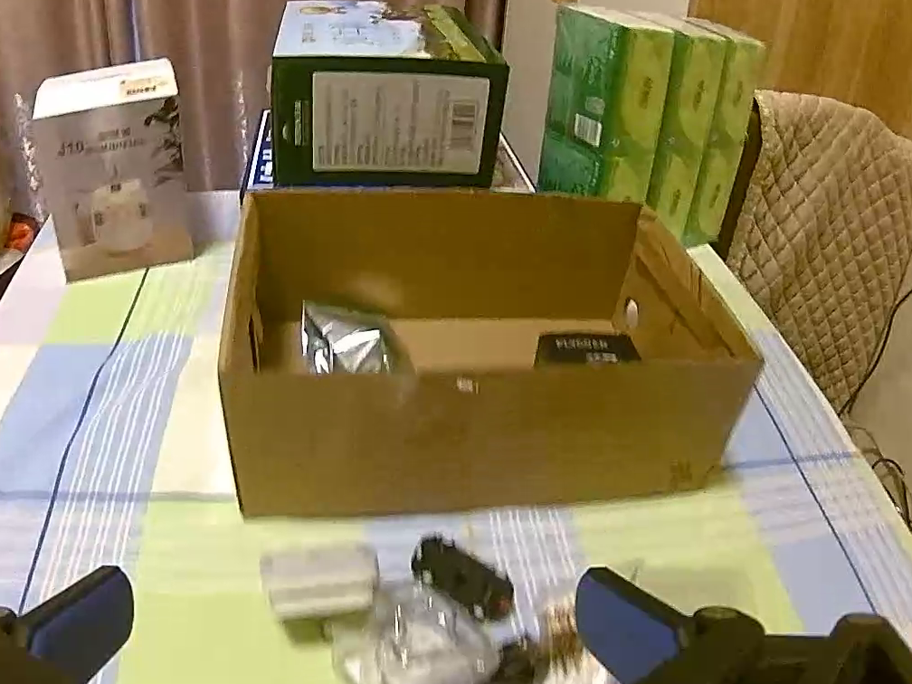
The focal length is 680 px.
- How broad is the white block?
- Somewhere near 42 mm.
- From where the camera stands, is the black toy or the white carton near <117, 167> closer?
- It looks like the black toy is nearer.
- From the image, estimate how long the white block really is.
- around 62 mm
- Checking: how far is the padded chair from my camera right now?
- Somewhere near 750 mm.
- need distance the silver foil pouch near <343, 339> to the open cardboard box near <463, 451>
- Looks like 151 mm.
